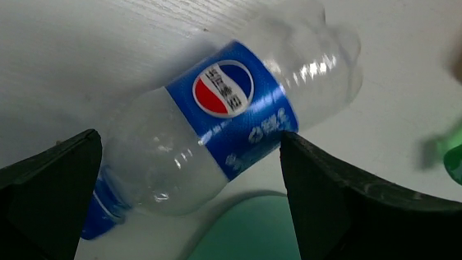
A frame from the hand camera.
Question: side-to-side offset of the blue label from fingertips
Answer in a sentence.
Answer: For the fingers to line up with the blue label, the hand should shift 0.019m to the right.

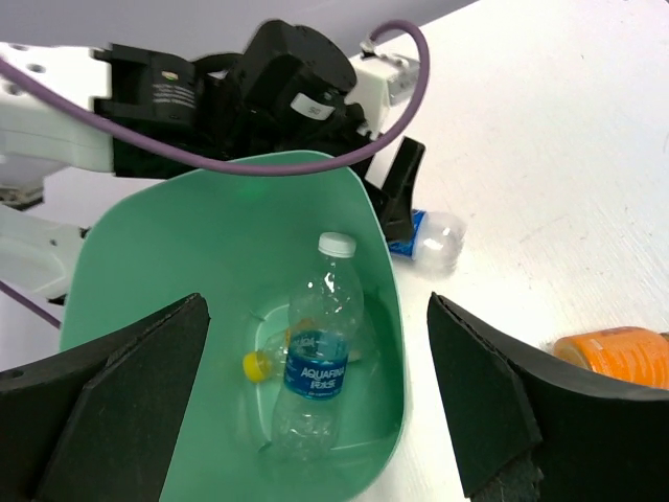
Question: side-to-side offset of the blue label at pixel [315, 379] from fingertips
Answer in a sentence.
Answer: For the fingers to line up with the blue label at pixel [315, 379], the hand should shift 0.011m to the left.

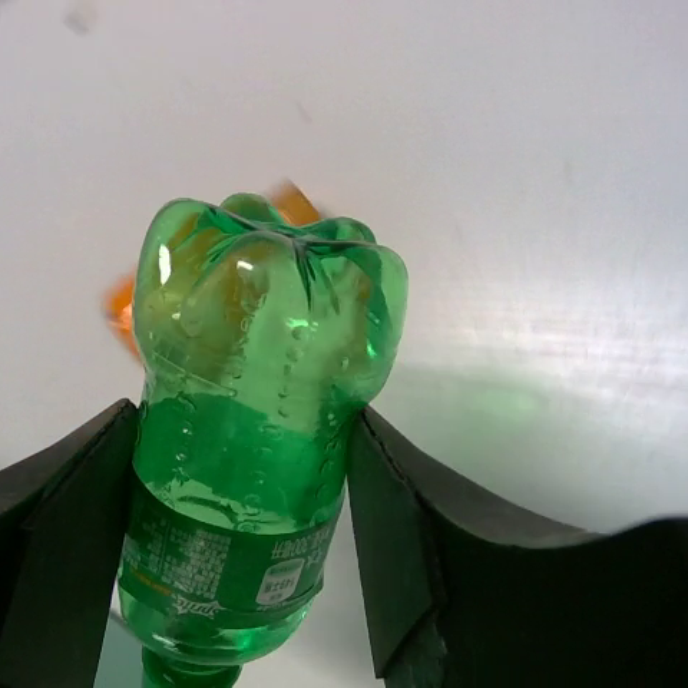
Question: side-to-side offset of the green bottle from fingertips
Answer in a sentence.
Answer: For the fingers to line up with the green bottle, the hand should shift 0.007m to the right.

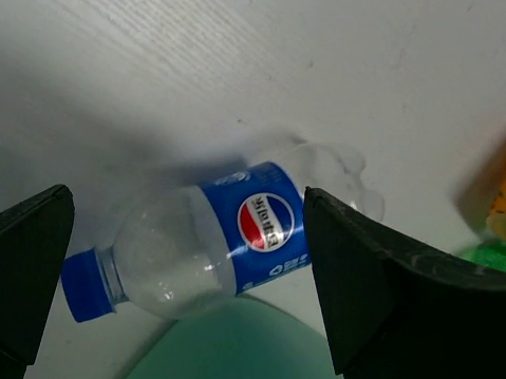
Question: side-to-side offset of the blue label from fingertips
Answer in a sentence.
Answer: For the fingers to line up with the blue label, the hand should shift 0.031m to the right.

